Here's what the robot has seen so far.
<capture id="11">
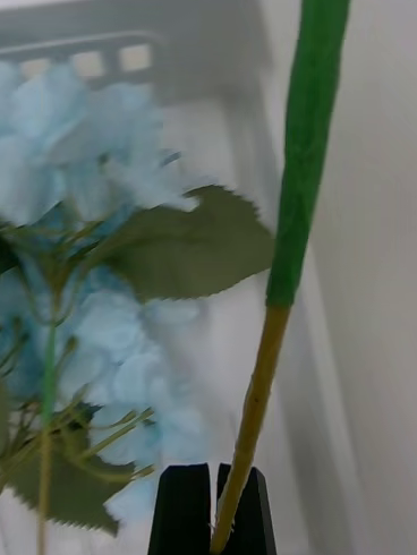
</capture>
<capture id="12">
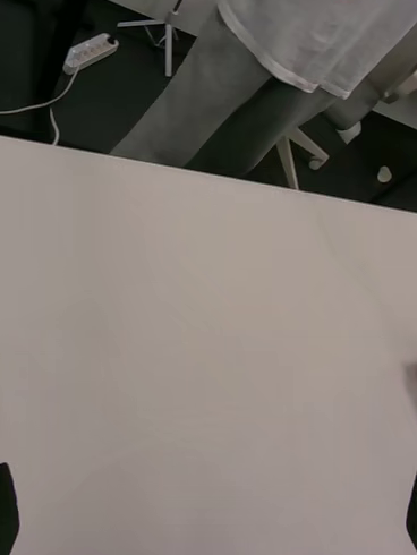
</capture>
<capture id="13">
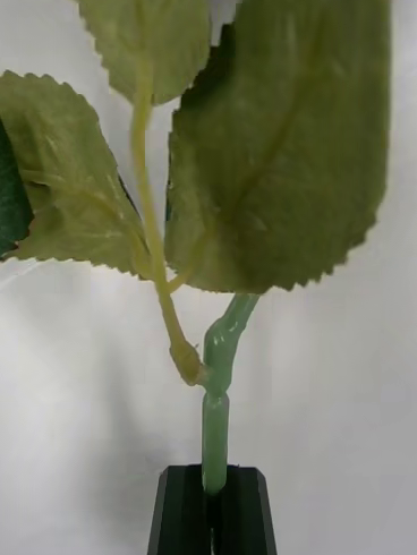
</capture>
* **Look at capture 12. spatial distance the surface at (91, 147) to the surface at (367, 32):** 95 cm
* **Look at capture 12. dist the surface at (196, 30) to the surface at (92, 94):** 72 cm
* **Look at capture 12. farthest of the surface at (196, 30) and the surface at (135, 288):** The surface at (196, 30)
